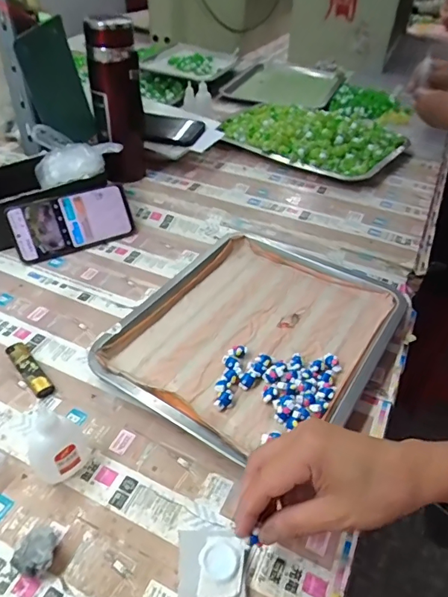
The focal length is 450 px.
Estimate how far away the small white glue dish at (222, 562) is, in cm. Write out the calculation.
Opposite edges: (220, 536), (220, 582)
Real size ≈ 3.5 cm
Size in pixels = 582 − 536 = 46 px
Distance from the camera = focal length × real size ÷ size in pixels = 450 × 3.5 ÷ 46 = 34.2 cm
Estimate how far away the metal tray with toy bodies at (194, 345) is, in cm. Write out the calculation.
Opposite edges: (146, 298), (346, 423)
Real size ≈ 27.4 cm
Size in pixels = √((346 − 146)² + (423 − 298)²) = 236 px
Distance from the camera = focal length × real size ÷ size in pixels = 450 × 27.4 ÷ 236 = 52.2 cm
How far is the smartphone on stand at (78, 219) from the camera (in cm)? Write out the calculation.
Opposite edges: (12, 237), (128, 204)
Real size ≈ 17.1 cm
Size in pixels = √((128 − 12)² + (237 − 204)²) = 121 px
Distance from the camera = focal length × real size ÷ size in pixels = 450 × 17.1 ÷ 121 = 63.6 cm
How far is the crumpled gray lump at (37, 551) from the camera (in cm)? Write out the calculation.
Opposite edges: (52, 528), (21, 573)
Real size ≈ 4.2 cm
Size in pixels = √((52 − 21)² + (573 − 528)²) = 55 px
Distance from the camera = focal length × real size ÷ size in pixels = 450 × 4.2 ÷ 55 = 34.4 cm
